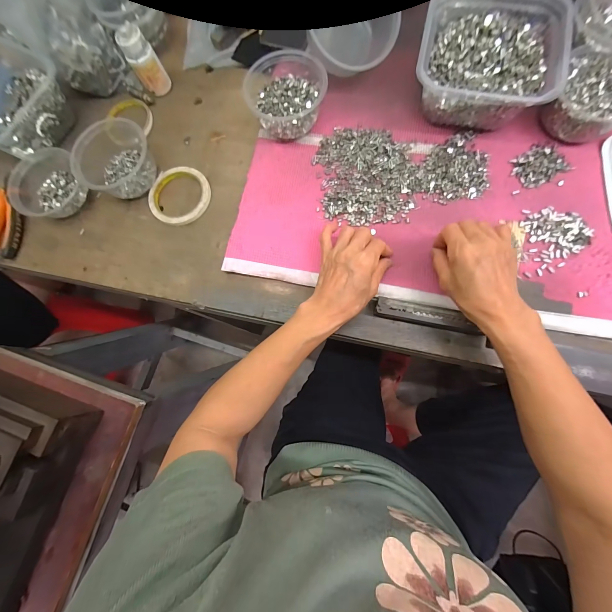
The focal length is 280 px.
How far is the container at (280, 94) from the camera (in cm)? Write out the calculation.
Edge pixels: (285, 49), (285, 141)
Actual span ~ 13.7 cm
Span in the image = 141 - 49 = 92 px
Depth = focal length * actual span / span in the image = 280 * 13.7 / 92 = 41.7 cm
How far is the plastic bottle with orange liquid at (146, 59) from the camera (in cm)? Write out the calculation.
Edge pixels: (122, 24), (164, 95)
Actual span ~ 13.5 cm
Span in the image = sqrt((164 - 122)**2 + (95 - 24)**2) = 82 px
Depth = focal length * actual span / span in the image = 280 * 13.5 / 82 = 46.1 cm
